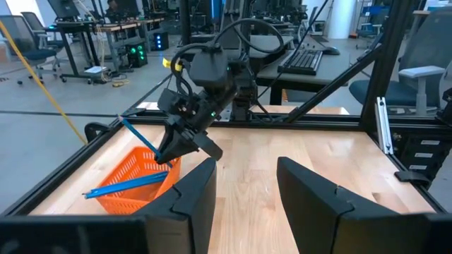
- Robot, how far forward along the tool axis is the orange basket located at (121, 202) from your fingertips in millimeters? A rough figure will do. Leave out the unit.
= 206
- I'd like to know the vertical offset, gripper frame, from my fingers' line to the orange basket. Give it in millimeters. A rough figure will do. Leave out the unit. Use signs: + is down.
= +180
- Do I correct left or right to get aligned with the orange basket?
= left
